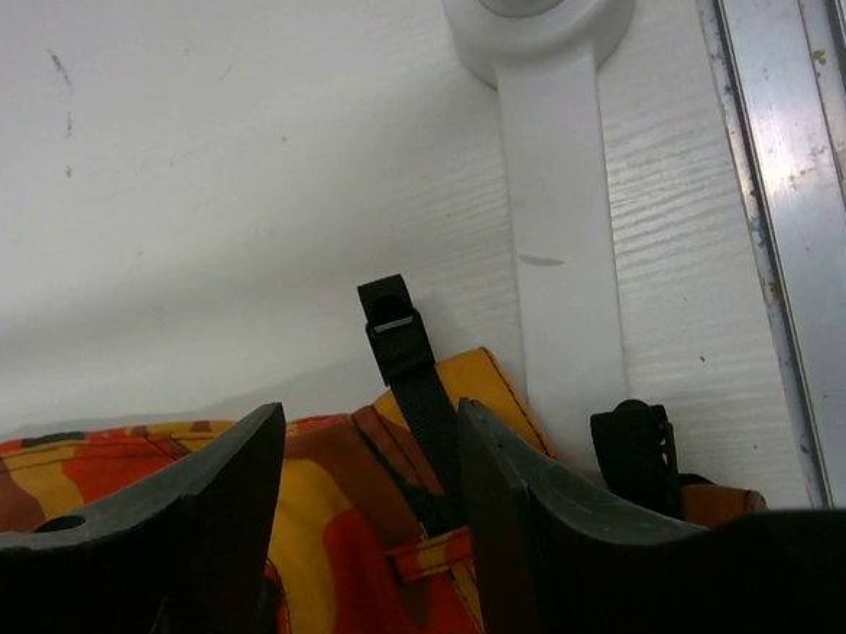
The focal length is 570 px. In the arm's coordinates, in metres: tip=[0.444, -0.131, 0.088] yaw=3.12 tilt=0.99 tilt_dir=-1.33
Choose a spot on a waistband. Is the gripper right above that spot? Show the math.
Waistband: pixel (344, 569)
Spot straight below the gripper: (399, 410)
Offset right in the image ≈ -0.020 m
Offset up in the image ≈ -0.049 m
Image right, in the arm's axes = (cos(yaw), sin(yaw)) = (cos(3.12), sin(3.12)) = (-1.000, 0.022)
Image up, in the arm's axes = (-sin(yaw), cos(yaw)) = (-0.022, -1.000)
Move = offset right · image right + offset up · image up = -0.020 · (-1.000, 0.022) + (-0.049) · (-0.022, -1.000) = (0.021, 0.049) m
Target = tip + move = (0.444, -0.131) + (0.021, 0.049) = (0.465, -0.082) m
Length of the move = √(0.021² + 0.049²) = 0.053 m
Lined up (within 0.02 m)? 0.053 ≥ 0.02, so no
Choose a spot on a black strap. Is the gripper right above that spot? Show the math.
Black strap: pixel (411, 359)
Spot straight below the gripper: (399, 410)
Offset right in the image ≈ 0.004 m
Offset up in the image ≈ 0.015 m
Image right, in the arm's axes = (cos(yaw), sin(yaw)) = (cos(3.12), sin(3.12)) = (-1.000, 0.022)
Image up, in the arm's axes = (-sin(yaw), cos(yaw)) = (-0.022, -1.000)
Move = offset right · image right + offset up · image up = 0.004 · (-1.000, 0.022) + 0.015 · (-0.022, -1.000) = (-0.004, -0.015) m
Target = tip + move = (0.444, -0.131) + (-0.004, -0.015) = (0.440, -0.146) m
Length of the move = √((-0.004)² + (-0.015)²) = 0.016 m
Lined up (within 0.02 m)? 0.016 < 0.02, so yes
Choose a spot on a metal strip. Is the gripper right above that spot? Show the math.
Metal strip: pixel (794, 207)
Spot straight below the gripper: (399, 410)
Offset right in the image ≈ 0.114 m
Offset up in the image ≈ 0.061 m
Image right, in the arm's axes = (cos(yaw), sin(yaw)) = (cos(3.12), sin(3.12)) = (-1.000, 0.022)
Image up, in the arm's axes = (-sin(yaw), cos(yaw)) = (-0.022, -1.000)
Move = offset right · image right + offset up · image up = 0.114 · (-1.000, 0.022) + 0.061 · (-0.022, -1.000) = (-0.115, -0.058) m
Target = tip + move = (0.444, -0.131) + (-0.115, -0.058) = (0.329, -0.189) m
Length of the move = √((-0.115)² + (-0.058)²) = 0.129 m
Lined up (within 0.02 m)? 0.129 ≥ 0.02, so no
